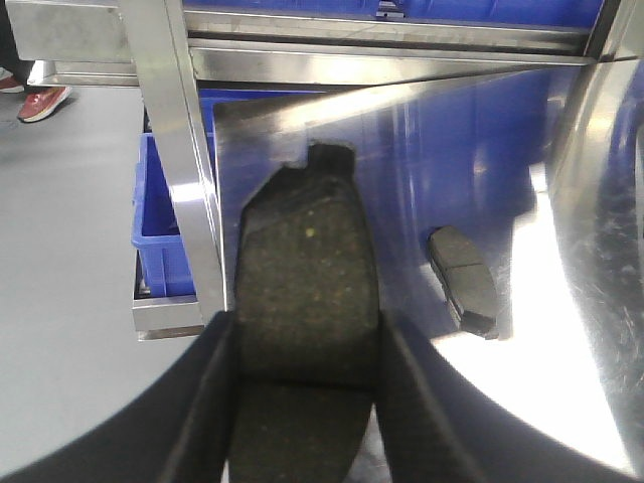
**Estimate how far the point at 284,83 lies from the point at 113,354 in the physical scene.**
around 100.9 cm

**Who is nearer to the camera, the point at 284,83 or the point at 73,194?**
the point at 284,83

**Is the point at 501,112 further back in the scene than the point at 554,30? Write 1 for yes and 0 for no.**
0

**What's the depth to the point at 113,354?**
around 133.5 cm

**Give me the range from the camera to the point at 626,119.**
around 58.2 cm

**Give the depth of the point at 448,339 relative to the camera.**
around 35.7 cm

